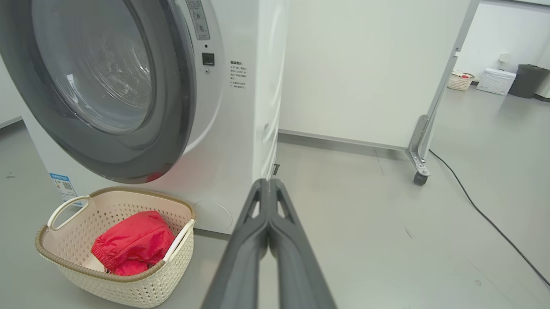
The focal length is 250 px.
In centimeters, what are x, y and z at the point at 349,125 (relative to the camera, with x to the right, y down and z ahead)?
(32.9, -12.6, 112.7)

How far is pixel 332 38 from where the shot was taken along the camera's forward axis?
39.34 inches

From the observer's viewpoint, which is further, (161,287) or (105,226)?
(105,226)

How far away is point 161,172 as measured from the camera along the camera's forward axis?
1.527ft

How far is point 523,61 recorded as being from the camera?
2.762m

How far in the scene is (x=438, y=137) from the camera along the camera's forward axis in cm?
150.1

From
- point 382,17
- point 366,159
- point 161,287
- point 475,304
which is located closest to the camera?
point 161,287

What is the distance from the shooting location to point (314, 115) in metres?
1.135

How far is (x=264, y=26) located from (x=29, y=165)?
1082mm

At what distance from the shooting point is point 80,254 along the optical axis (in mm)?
514

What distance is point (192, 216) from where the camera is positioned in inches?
20.89

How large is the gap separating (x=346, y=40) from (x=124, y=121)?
0.843 meters

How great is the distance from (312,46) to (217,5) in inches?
26.86

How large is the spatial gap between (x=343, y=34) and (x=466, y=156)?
0.910 m

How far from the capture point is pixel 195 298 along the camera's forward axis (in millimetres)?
506

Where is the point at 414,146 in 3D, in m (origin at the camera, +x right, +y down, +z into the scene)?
(0.606, -0.032, 1.111)

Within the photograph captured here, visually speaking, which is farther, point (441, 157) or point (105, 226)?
point (441, 157)

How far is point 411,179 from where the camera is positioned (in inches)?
41.29

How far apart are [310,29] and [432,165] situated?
2.680 feet

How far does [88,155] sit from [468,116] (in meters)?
2.372

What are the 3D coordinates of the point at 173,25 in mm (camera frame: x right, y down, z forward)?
(-137, -173, 338)

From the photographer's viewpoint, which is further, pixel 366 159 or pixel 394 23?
pixel 366 159

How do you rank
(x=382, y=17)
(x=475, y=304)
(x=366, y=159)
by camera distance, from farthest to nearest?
(x=366, y=159) > (x=382, y=17) > (x=475, y=304)
